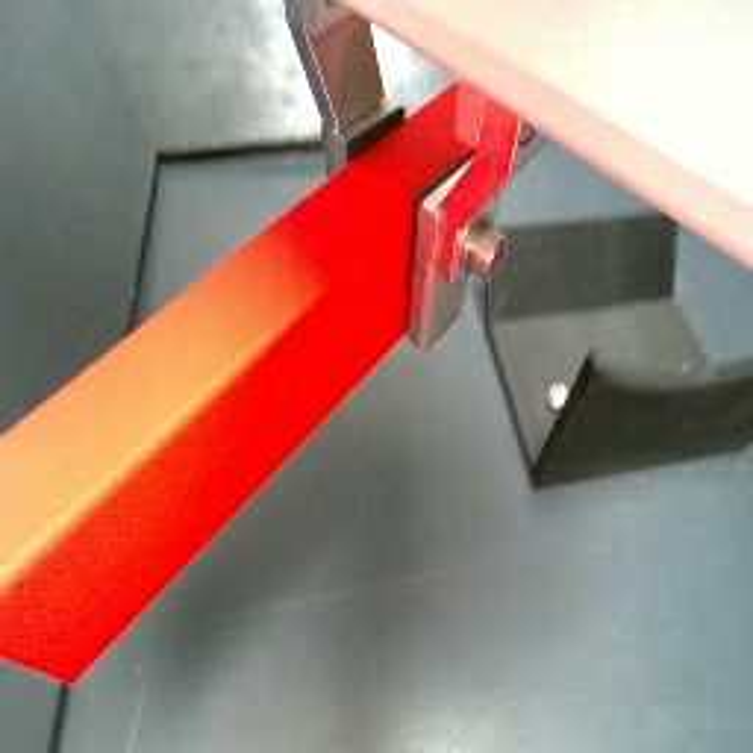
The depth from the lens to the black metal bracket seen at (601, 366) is 0.171 metres.
